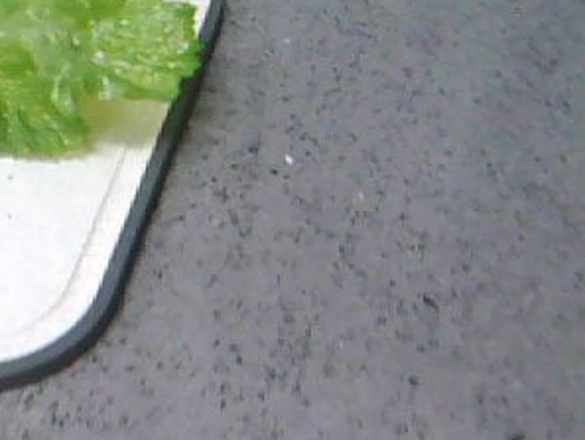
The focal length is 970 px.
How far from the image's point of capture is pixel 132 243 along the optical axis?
1.106 feet

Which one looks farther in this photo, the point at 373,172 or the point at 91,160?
the point at 373,172

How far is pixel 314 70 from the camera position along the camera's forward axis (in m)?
0.42

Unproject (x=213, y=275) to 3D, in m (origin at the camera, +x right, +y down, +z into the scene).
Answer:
(-0.028, 0.019, 0.339)

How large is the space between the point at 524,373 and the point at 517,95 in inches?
5.71

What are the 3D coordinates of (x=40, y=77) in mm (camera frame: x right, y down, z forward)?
(-93, -52, 358)

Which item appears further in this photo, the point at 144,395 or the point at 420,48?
the point at 420,48

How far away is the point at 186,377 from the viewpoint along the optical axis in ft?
1.01

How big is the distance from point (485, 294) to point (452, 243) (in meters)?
0.03

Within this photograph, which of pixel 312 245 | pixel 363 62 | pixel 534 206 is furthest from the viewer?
pixel 363 62

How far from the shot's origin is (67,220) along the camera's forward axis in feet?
1.11

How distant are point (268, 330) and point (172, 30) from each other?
13.1 cm

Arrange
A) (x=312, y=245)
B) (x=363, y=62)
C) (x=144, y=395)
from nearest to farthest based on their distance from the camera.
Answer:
(x=144, y=395)
(x=312, y=245)
(x=363, y=62)

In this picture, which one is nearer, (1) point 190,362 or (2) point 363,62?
(1) point 190,362

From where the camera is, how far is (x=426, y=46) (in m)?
0.44

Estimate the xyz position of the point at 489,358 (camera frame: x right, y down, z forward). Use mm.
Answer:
(66, 46, 329)

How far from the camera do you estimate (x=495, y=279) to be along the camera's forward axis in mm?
354

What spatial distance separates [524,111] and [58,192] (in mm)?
198

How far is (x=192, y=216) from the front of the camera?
1.172 feet

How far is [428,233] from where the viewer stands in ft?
1.20

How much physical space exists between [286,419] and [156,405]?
4.1 cm

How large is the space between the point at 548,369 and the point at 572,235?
65mm

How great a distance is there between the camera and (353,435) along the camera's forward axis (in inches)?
11.88
